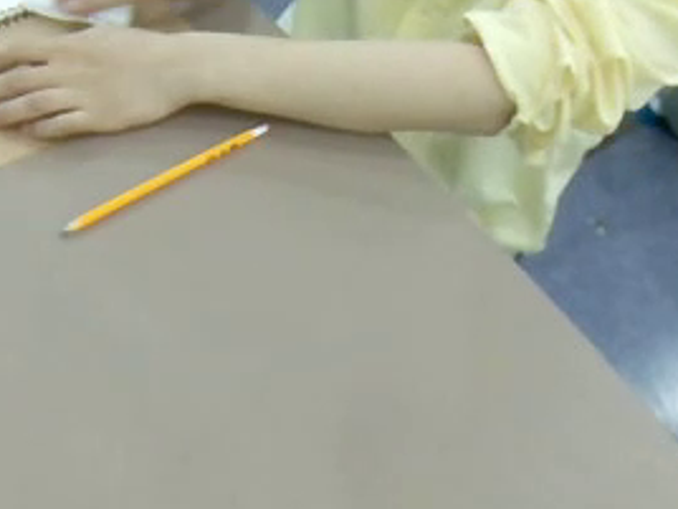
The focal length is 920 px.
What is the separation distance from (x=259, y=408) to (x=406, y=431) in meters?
0.093

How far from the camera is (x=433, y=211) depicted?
0.682 metres

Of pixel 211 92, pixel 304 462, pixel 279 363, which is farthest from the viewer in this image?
pixel 211 92

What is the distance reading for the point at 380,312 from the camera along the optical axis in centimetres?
61.5

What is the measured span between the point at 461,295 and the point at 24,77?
0.345 meters

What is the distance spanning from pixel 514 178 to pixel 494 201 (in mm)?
45

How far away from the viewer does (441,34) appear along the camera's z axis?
79.2 centimetres

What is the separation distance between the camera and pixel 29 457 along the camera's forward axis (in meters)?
0.497

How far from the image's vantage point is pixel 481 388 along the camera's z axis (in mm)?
600

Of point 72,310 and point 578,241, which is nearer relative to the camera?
point 72,310

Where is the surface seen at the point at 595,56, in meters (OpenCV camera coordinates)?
(0.183, -0.145, 0.638)

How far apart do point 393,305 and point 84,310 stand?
8.05 inches

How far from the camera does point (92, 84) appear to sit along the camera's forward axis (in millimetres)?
634

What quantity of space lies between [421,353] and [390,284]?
5.5 centimetres

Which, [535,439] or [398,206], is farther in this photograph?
[398,206]

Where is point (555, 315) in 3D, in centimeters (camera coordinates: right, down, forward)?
(15.6, 4.1, 65.2)

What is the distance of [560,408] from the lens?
604mm

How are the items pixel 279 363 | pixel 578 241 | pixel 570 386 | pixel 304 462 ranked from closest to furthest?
pixel 304 462, pixel 279 363, pixel 570 386, pixel 578 241

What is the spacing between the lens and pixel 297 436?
0.546m

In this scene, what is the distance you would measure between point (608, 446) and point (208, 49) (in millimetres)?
394

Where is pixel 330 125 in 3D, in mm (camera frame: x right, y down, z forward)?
(-6, -96, 682)

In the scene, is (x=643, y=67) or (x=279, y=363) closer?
(x=279, y=363)

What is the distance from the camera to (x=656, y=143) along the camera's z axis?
7.515 ft
